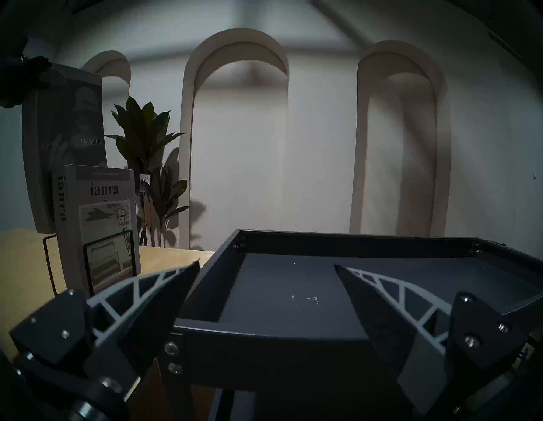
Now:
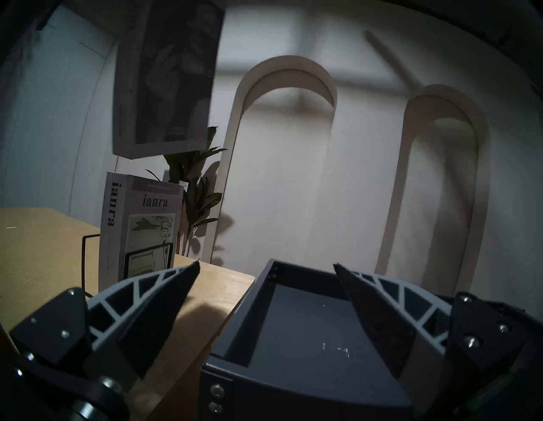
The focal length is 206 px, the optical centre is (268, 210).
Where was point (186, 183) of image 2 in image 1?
[147, 176]
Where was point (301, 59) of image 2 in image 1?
[248, 30]
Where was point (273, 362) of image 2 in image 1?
[243, 321]
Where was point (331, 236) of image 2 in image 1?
[303, 204]
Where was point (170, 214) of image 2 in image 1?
[123, 201]
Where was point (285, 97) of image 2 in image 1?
[237, 72]
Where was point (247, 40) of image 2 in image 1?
[189, 19]
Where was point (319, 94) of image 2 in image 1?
[271, 64]
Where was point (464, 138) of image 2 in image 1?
[420, 90]
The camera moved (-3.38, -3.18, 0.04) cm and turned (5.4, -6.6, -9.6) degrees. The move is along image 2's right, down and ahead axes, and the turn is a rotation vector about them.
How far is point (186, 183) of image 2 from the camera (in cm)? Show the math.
Match in image 1: (147, 176)
Lens distortion: too large to triangulate
Estimated depth ≈ 149.8 cm
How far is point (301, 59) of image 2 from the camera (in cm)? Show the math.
Match in image 1: (248, 30)
Lens distortion: too large to triangulate
Estimated depth ≈ 152.9 cm
